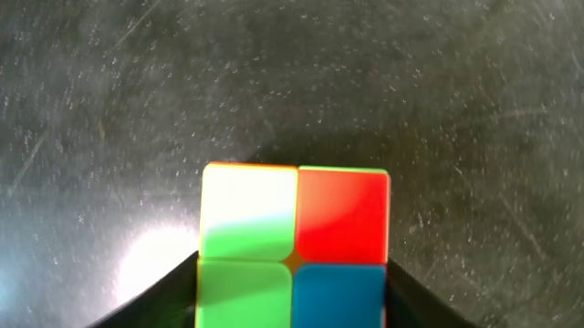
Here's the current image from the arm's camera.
Of the two, the spot at (530, 62) and the multicoloured cube seen at (294, 244), the one nearest the camera is the multicoloured cube seen at (294, 244).
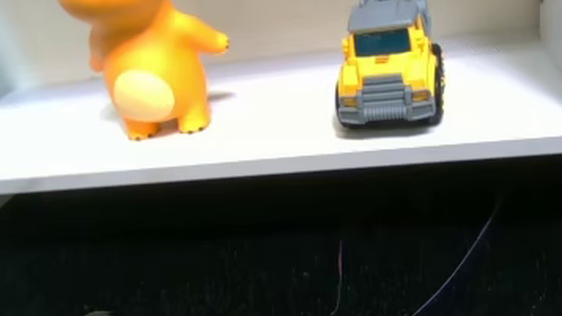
Of the two, the truck seen at (389, 58) and the spot at (510, 200), the one nearest the camera is the truck seen at (389, 58).
